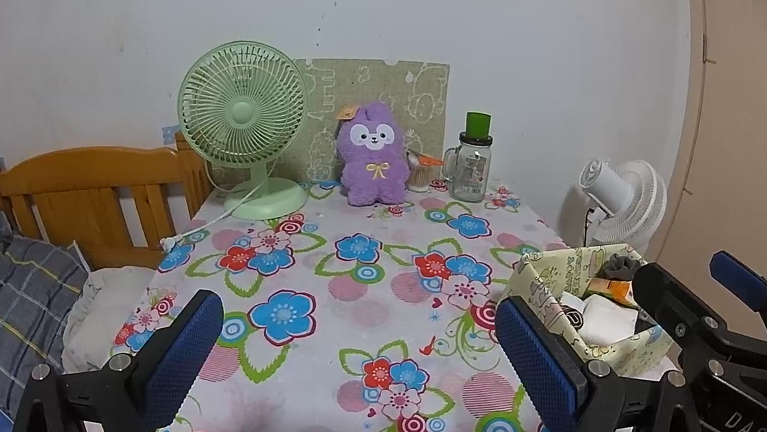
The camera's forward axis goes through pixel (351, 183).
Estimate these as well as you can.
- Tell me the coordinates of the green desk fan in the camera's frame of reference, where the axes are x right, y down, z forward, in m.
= (-0.176, -0.157, 0.467)
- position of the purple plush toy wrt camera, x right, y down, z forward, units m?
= (0.025, -0.113, 0.652)
